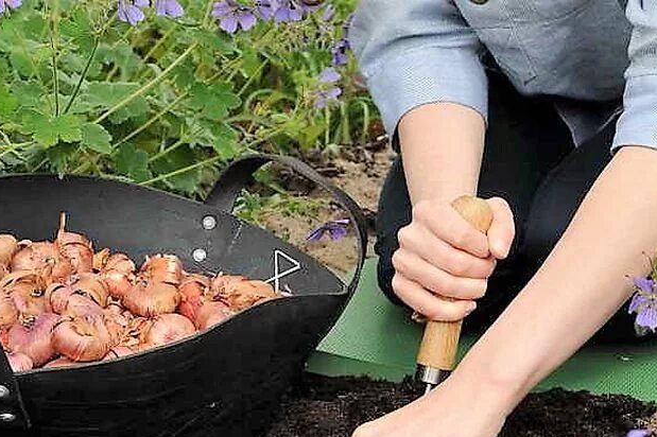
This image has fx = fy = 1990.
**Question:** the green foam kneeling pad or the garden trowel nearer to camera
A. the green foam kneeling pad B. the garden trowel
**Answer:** B

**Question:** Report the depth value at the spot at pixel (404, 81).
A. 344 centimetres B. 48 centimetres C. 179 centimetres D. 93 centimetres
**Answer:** C

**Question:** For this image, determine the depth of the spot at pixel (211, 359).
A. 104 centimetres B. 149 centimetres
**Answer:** B

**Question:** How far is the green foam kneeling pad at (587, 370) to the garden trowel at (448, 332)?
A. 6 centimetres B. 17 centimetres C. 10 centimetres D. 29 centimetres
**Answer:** D

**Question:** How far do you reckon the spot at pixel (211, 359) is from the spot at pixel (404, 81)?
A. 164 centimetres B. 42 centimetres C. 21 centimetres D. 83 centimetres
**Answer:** B

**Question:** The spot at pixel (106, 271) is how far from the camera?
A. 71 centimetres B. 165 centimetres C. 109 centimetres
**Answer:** B

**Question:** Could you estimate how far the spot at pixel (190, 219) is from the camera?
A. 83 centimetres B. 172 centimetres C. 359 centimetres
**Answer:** B

